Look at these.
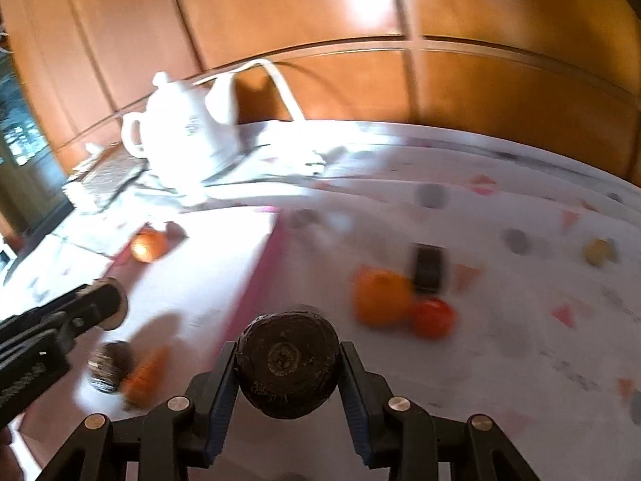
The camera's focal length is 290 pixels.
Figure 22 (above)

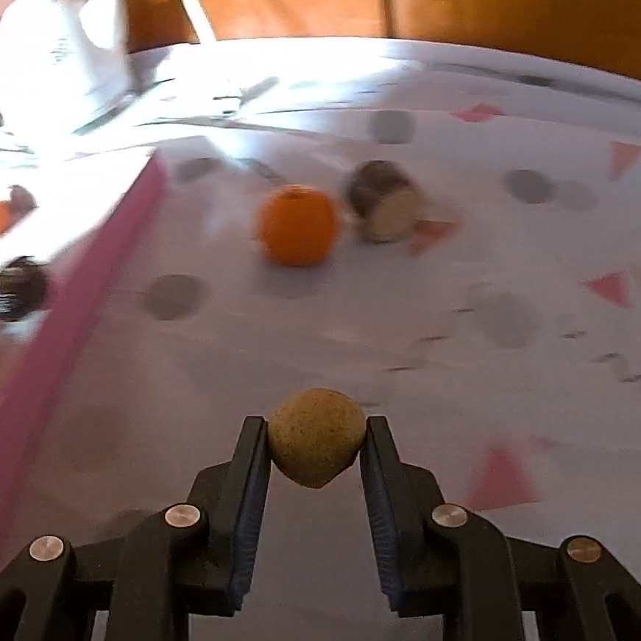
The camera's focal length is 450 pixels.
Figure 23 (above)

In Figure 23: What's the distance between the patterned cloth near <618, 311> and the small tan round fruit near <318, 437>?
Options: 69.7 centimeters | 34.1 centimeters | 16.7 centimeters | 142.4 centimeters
16.7 centimeters
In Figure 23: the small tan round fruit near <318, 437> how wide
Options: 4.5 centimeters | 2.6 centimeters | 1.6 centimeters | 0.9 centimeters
2.6 centimeters
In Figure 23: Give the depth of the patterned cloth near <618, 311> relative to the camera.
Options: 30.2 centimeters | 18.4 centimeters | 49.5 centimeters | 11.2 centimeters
18.4 centimeters
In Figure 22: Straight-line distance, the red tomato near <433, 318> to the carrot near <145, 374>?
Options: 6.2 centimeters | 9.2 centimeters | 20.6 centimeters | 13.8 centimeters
20.6 centimeters
